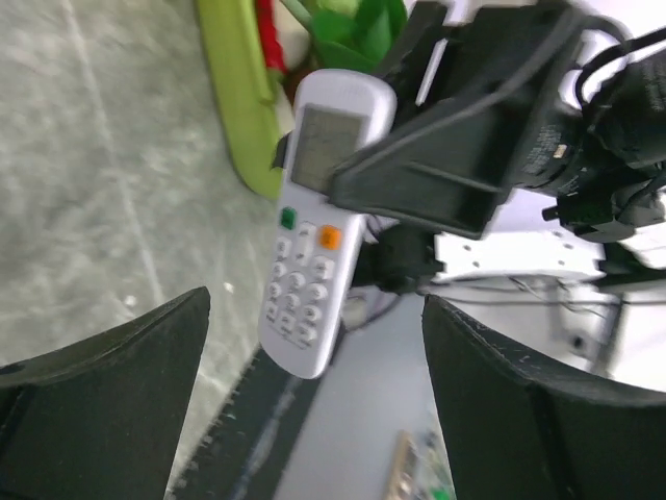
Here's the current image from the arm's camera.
Q1. In gripper-forward terms, how far away is the white remote control @ (x=343, y=108) from the tips?
A1. 7.2 centimetres.

Q2. is the white remote control @ (x=343, y=108) on the gripper's right side
A2. Yep.

